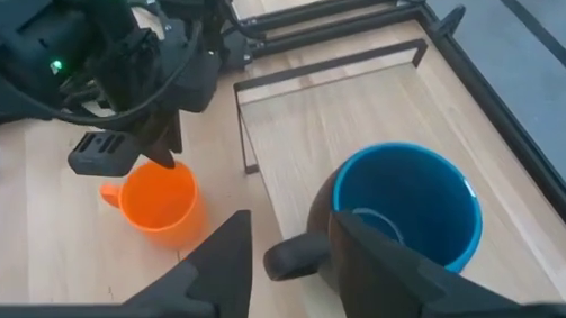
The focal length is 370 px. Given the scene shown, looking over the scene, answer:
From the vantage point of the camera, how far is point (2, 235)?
446 mm

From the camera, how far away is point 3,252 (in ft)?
1.427

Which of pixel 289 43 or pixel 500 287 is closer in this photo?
pixel 500 287

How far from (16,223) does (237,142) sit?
0.319 m

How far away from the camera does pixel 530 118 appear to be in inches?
63.13

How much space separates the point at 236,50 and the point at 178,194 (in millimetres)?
254

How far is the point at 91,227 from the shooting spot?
456 mm

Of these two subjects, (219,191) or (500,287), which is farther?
(219,191)

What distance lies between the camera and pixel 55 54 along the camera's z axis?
0.738 ft

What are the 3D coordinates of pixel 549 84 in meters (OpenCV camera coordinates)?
(1.156, -0.321, 1.699)

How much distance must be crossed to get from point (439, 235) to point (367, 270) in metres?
0.193

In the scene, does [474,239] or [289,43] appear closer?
[474,239]

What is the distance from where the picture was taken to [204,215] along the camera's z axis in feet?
1.463

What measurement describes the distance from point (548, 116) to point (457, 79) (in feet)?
4.287

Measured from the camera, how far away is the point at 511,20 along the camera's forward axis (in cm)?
190.3

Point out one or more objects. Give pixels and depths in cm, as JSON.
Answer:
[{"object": "blue mug", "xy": [403, 217], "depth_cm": 27.9}]

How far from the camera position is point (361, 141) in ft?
1.190

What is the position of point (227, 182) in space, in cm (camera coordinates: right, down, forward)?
(-7.6, 3.2, 49.6)
